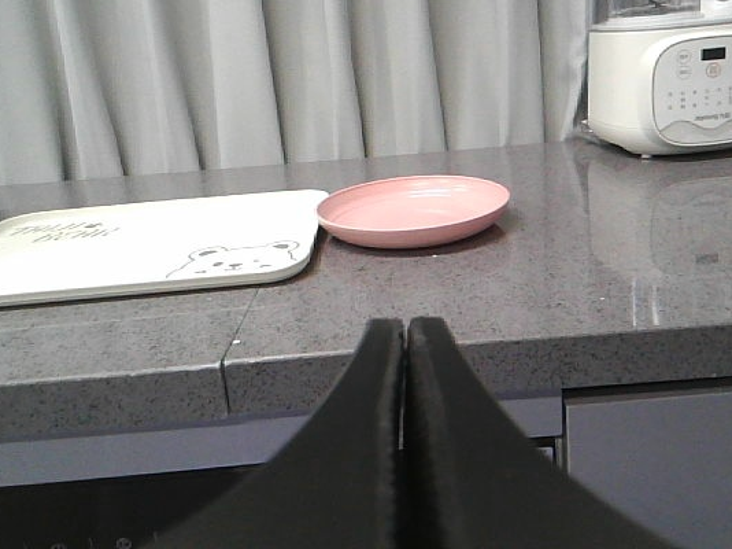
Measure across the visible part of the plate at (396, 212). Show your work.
Real span ≈ 19.3 cm
Opposite edges: (317, 212), (503, 212)
Span in the image = 503 - 317 = 186 px
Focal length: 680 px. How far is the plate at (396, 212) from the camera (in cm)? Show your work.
Distance from the camera = focal length * real span / span in the image = 680 * 19.3 / 186 = 70.6 cm
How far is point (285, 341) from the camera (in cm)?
46.9
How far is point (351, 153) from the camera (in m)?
1.066
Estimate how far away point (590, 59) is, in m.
0.979
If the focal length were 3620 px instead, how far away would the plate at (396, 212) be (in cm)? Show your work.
Distance from the camera = focal length * real span / span in the image = 3620 * 19.3 / 186 = 375.6 cm
